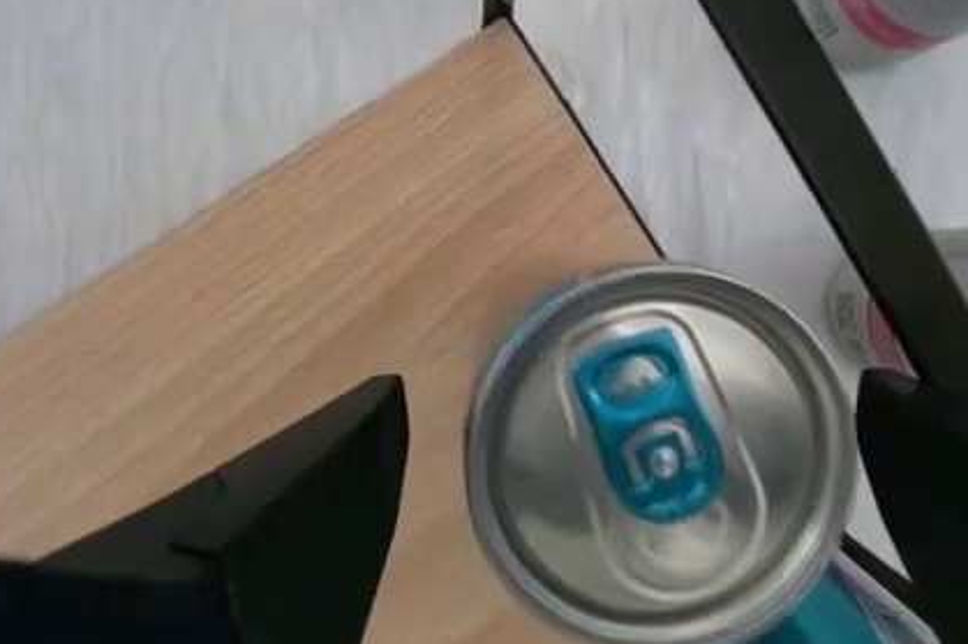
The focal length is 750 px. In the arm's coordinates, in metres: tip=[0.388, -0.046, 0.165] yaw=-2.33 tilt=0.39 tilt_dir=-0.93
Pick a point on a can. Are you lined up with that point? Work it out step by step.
Can: at (661, 439)
Where the gripper would land: (631, 422)
Gap right in the picture ≈ 0.003 m
Gap up in the picture ≈ -0.001 m
Picture right, in the arm's axes = (cos(yaw), sin(yaw)) = (cos(-2.33), sin(-2.33)) = (-0.688, -0.725)
Picture up, in the arm's axes = (-sin(yaw), cos(yaw)) = (0.725, -0.688)
Move = gap right × picture right + gap up × picture up = 0.003 × (-0.688, -0.725) + (-0.001) × (0.725, -0.688) = (-0.003, -0.001) m
Target = tip + move = (0.388, -0.046) + (-0.003, -0.001) = (0.385, -0.047) m
Distance to move = √((-0.003)² + (-0.001)²) = 0.003 m
Lined up (within 0.02 m)? 0.003 < 0.02, so yes
